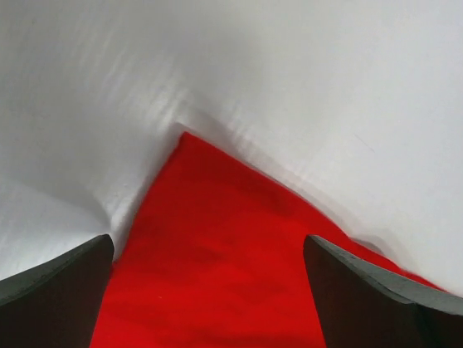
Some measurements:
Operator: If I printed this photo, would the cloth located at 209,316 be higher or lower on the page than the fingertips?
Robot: lower
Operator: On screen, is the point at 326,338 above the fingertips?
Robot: no
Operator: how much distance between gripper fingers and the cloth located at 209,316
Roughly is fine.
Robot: 6 centimeters
